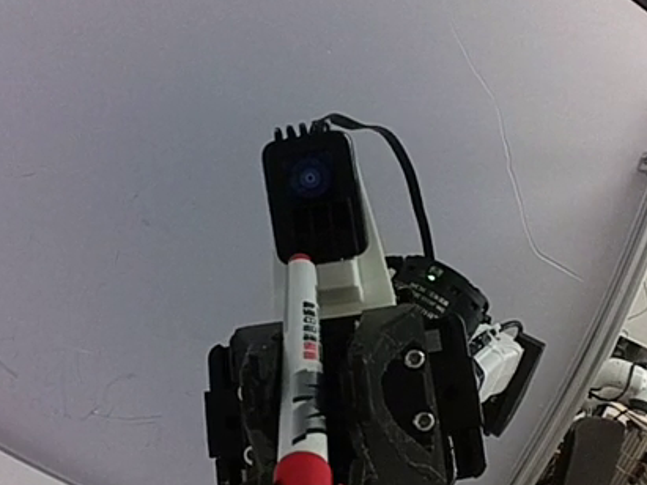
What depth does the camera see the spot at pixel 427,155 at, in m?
0.657
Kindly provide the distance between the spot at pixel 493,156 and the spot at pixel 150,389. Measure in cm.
54.2
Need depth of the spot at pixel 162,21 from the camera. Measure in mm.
604
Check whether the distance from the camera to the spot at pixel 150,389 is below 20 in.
nope
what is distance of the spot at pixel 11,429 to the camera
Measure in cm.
65.1
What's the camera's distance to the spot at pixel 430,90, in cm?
64.6
